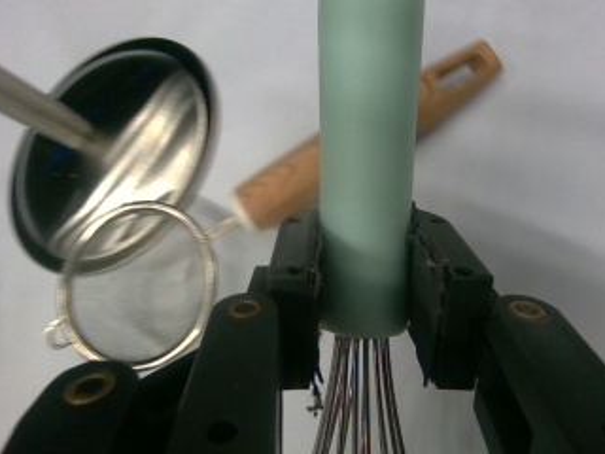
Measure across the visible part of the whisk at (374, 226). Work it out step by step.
True size ≈ 2.0 cm
Edges: (321, 226), (408, 227)
Size in the image = √((408 - 321)² + (227 - 226)²) = 87 px
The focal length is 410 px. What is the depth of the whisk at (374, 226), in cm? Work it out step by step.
Distance = focal length · true size / size in the image = 410 · 2.0 / 87 = 9.4 cm
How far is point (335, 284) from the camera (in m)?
0.094
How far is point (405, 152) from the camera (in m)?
0.089
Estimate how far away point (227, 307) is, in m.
0.072
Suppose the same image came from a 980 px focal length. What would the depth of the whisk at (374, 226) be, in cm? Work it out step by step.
Distance = focal length · true size / size in the image = 980 · 2.0 / 87 = 22.5 cm
